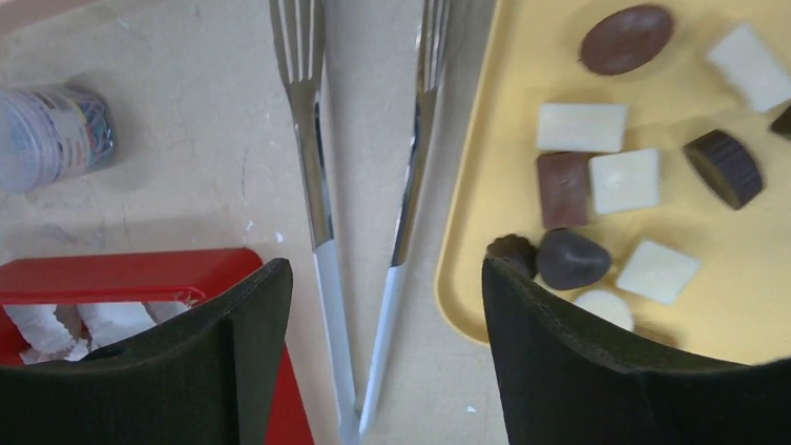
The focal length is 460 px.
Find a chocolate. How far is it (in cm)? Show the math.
Position in the image: (625, 40)
Edges: (614, 14), (640, 66)
Size in the image = √((640 − 614)² + (66 − 14)²) = 58 px
True size ≈ 2.3 cm
Distance from the camera = focal length × true size / size in the image = 460 × 2.3 / 58 = 18.2 cm
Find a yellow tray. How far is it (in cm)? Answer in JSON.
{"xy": [745, 316], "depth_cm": 22.3}
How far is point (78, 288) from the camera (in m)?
0.280
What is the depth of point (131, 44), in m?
0.271
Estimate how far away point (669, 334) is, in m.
0.237
